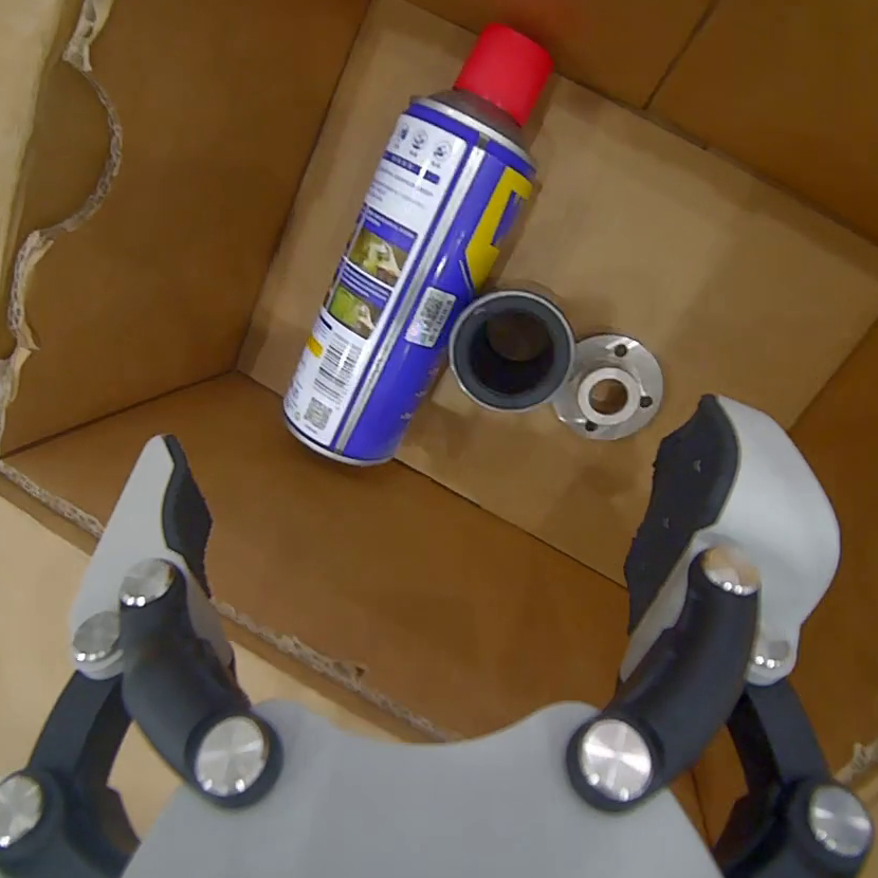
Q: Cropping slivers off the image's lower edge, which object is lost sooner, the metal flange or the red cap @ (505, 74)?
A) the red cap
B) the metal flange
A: B
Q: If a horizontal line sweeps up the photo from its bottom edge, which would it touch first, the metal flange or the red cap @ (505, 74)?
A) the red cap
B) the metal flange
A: B
